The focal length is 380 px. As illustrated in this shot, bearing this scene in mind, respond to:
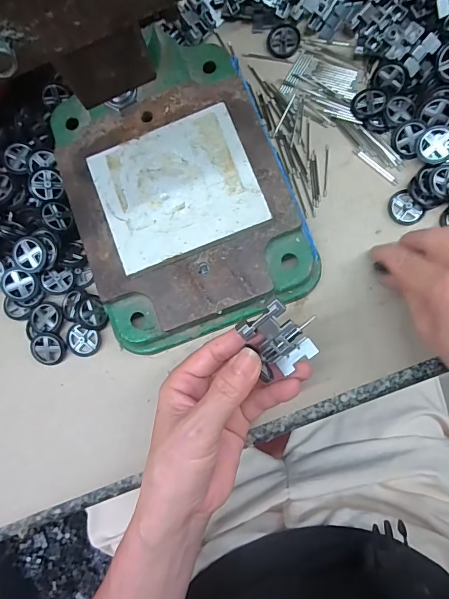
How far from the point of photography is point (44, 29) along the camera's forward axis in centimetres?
11.1

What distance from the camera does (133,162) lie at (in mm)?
271

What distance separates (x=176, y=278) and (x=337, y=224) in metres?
0.137

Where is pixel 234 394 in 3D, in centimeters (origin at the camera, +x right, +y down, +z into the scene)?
(0.6, 5.4, 21.9)

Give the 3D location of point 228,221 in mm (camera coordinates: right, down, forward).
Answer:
(2, -53, 259)

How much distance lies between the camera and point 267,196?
27.1 cm

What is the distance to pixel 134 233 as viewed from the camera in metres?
0.264

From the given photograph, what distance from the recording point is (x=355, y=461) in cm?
41.2

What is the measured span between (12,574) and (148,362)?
99.6 centimetres

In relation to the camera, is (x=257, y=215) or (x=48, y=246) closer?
(x=257, y=215)

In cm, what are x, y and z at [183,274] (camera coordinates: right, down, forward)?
(-2.9, -1.8, 26.9)

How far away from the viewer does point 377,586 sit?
0.291 m

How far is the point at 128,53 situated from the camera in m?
0.138

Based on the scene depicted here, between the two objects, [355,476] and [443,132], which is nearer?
[443,132]

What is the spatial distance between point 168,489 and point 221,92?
275mm

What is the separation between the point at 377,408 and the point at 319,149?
0.306 m

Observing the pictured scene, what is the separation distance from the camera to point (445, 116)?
28.9 centimetres

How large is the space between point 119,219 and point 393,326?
21.6 centimetres

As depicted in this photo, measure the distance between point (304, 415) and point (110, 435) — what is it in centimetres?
15.4

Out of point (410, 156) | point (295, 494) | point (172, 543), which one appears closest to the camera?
point (172, 543)

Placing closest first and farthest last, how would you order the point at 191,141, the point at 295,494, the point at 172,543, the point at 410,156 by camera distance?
the point at 172,543
the point at 191,141
the point at 410,156
the point at 295,494

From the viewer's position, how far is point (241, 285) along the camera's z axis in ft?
0.867

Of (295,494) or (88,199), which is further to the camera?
(295,494)
